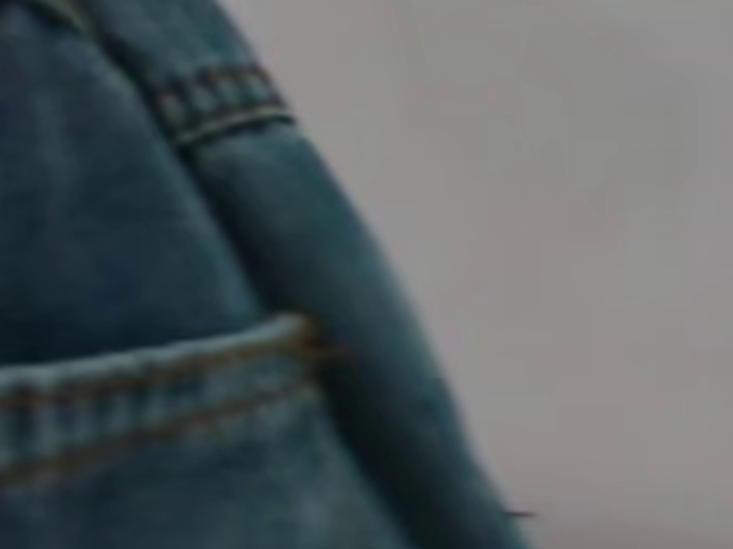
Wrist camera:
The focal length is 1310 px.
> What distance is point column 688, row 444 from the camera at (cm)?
~37.4cm
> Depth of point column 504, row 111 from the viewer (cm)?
~35.8cm
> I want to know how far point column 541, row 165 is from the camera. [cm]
~36.0cm
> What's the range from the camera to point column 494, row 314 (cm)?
~38.7cm
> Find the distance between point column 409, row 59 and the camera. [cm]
~36.5cm
